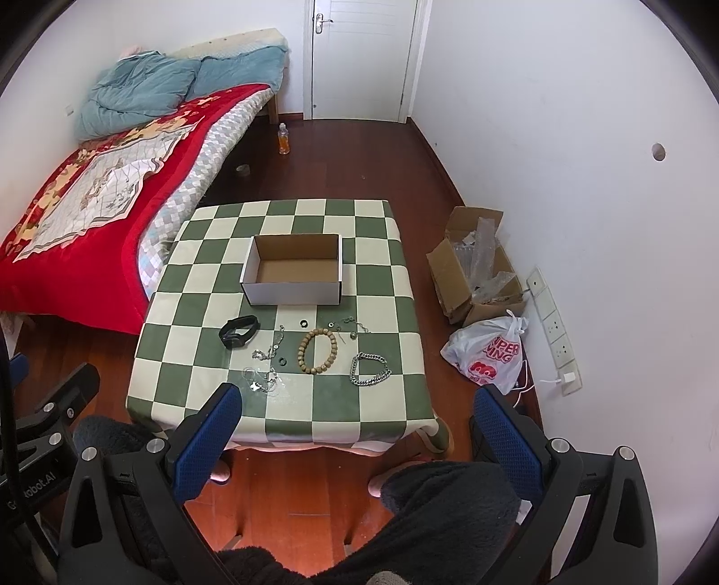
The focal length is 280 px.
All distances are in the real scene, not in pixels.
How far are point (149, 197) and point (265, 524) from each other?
104.1 centimetres

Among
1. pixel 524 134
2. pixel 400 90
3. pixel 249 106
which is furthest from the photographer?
pixel 400 90

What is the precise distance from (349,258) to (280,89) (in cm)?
219.0

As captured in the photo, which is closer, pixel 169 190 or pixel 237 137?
pixel 169 190

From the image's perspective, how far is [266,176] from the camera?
1.493 meters

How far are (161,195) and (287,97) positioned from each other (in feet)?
6.218

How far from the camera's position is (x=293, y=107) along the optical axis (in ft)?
6.349

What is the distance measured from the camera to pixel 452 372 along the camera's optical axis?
36.45 inches

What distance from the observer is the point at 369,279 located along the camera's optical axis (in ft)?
1.844

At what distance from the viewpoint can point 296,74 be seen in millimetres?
1649

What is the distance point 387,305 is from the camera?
20.94 inches

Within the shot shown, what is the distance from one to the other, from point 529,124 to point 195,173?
47.84 inches

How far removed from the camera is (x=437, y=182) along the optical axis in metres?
1.595

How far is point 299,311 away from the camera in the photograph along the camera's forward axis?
0.510m

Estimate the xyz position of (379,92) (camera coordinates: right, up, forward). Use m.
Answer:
(0.190, 1.843, 1.868)

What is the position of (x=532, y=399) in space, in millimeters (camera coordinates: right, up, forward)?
(629, -335, 810)

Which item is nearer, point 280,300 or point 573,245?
point 280,300

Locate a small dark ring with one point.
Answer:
(281, 361)
